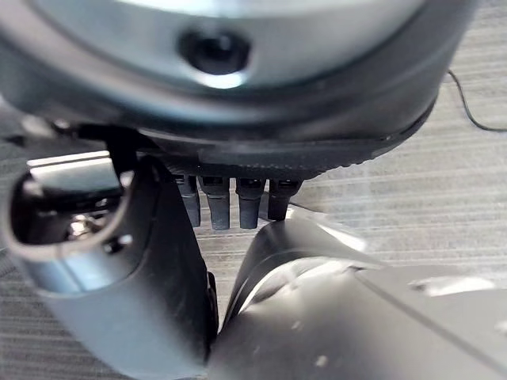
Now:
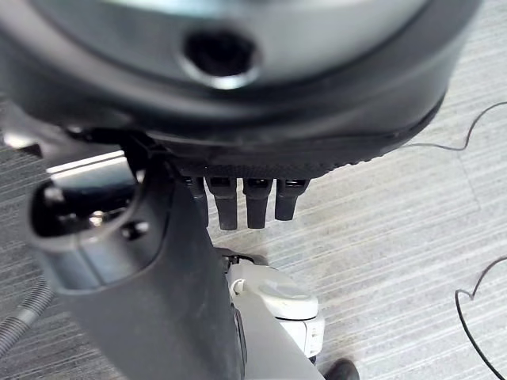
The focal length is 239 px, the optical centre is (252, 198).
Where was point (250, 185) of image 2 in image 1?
moved
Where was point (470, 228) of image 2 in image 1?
out of view
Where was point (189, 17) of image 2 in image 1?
moved
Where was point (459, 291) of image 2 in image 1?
out of view
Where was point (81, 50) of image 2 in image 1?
moved
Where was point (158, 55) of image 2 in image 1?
moved
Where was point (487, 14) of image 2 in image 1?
out of view
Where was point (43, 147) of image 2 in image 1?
moved
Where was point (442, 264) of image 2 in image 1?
out of view
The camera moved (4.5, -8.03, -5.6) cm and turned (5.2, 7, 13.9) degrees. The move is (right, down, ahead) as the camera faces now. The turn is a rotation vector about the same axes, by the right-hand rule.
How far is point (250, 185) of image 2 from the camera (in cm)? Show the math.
In image 1: it moved, so can't triangulate
Depth by eye ≈ 13.7 cm
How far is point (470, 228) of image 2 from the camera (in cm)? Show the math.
In image 1: out of view, so can't triangulate
Depth by eye ≈ 61.4 cm
